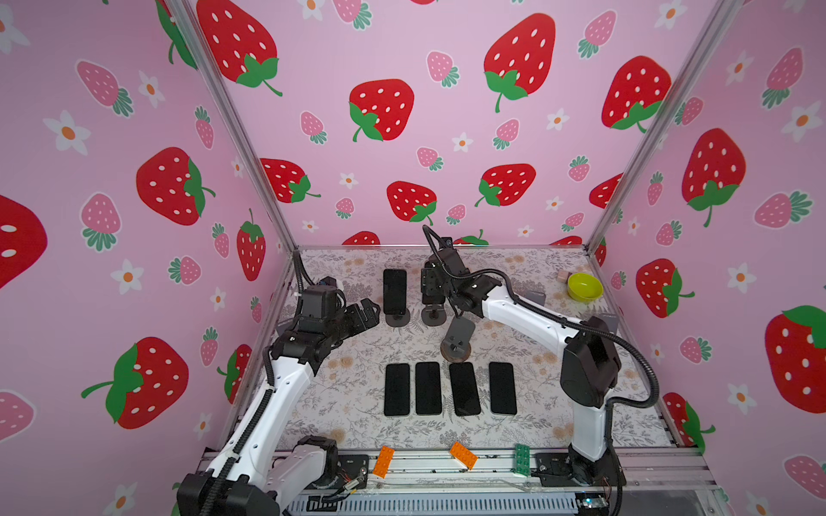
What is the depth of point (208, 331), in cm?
79.5
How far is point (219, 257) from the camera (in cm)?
84.4
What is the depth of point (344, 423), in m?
0.830
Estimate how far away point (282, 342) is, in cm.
54.0
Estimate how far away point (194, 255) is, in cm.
73.8
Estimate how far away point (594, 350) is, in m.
0.550
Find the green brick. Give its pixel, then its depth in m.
(523, 452), 0.768 m
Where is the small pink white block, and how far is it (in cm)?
(562, 275), 112.2 cm
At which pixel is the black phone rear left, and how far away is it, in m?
(395, 281), 0.955 m
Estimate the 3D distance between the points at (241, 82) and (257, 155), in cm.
20.2
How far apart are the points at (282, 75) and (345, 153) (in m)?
0.249
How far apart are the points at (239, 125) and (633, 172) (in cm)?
118.6
